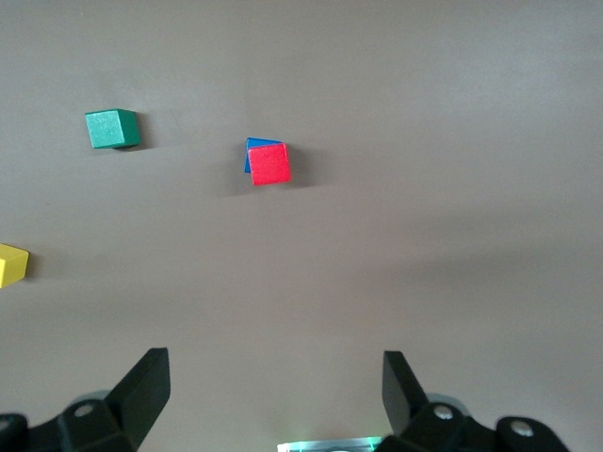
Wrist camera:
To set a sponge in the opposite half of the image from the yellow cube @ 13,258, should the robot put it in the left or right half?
right
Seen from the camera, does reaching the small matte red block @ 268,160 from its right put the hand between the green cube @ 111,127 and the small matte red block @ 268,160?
no
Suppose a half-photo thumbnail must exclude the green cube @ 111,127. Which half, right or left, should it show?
right
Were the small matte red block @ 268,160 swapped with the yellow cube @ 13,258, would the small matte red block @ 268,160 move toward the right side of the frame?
no
